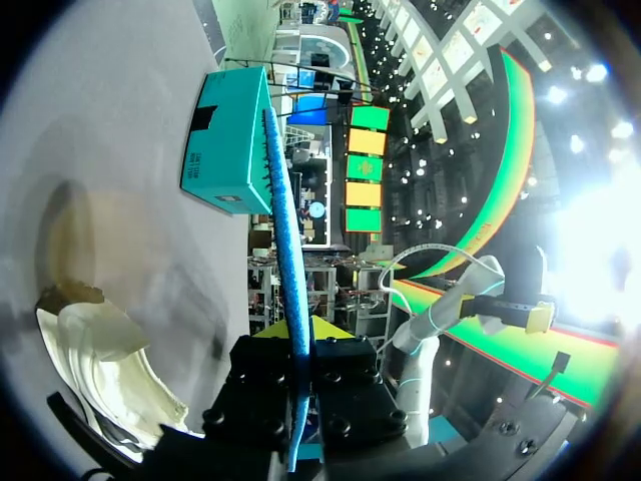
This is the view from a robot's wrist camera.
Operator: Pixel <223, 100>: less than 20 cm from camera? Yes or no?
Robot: no
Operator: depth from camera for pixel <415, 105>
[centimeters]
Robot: 501.3 cm
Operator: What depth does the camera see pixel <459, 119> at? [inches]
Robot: 141.5 in
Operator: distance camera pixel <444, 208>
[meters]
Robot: 4.657 m
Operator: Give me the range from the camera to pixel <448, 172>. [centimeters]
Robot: 439.3 cm
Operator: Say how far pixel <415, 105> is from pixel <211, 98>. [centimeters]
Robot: 690.0 cm
